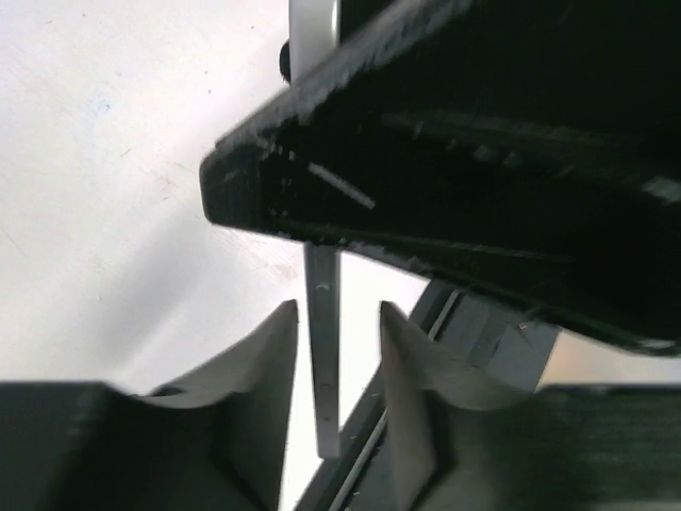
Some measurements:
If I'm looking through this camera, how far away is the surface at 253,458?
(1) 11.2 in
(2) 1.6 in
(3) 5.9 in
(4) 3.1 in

4

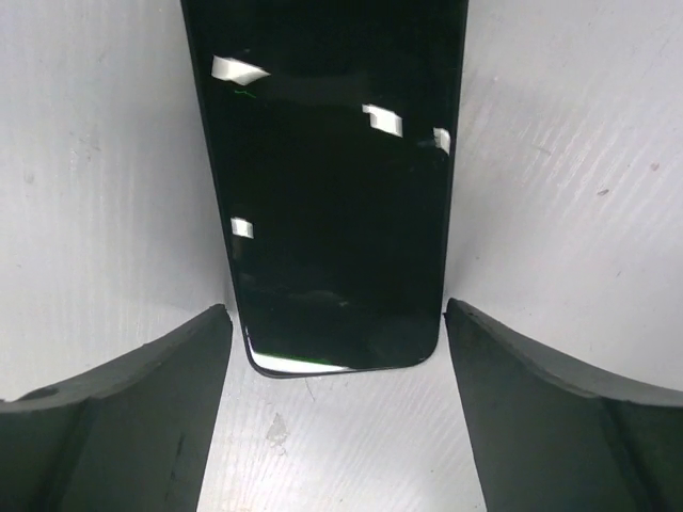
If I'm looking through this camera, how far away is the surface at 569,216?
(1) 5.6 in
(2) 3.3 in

1

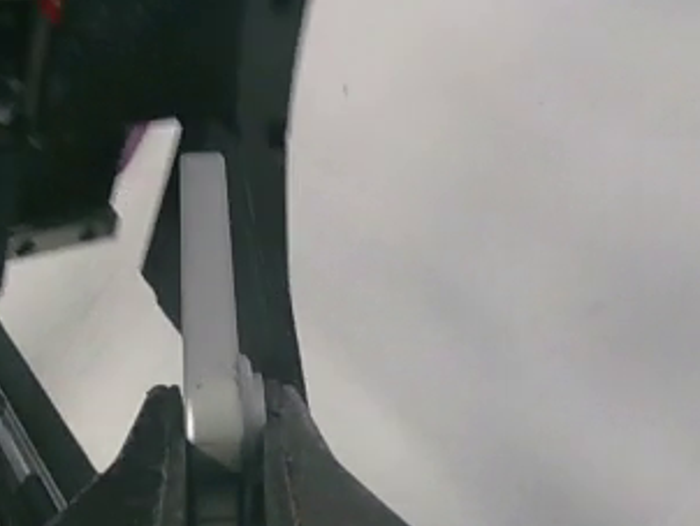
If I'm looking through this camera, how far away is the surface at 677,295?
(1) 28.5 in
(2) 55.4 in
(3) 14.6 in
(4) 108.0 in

3

